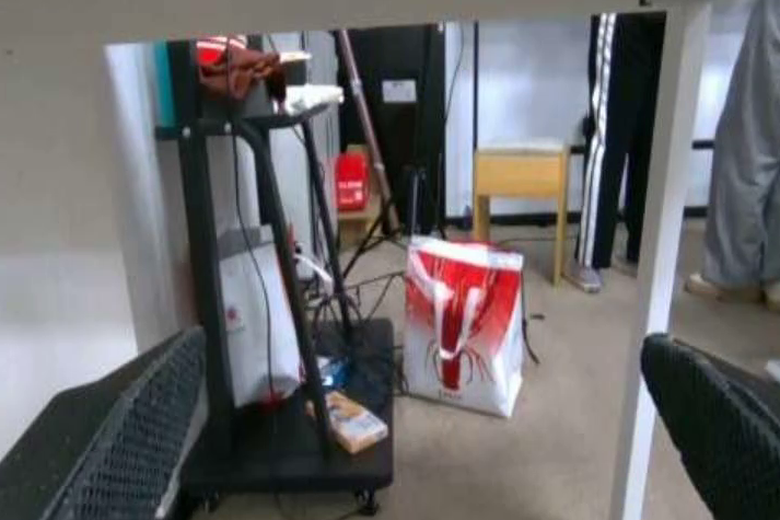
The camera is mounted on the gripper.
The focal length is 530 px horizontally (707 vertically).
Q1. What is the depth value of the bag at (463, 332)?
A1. 4.2 ft

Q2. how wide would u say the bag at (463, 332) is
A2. 1.0 ft

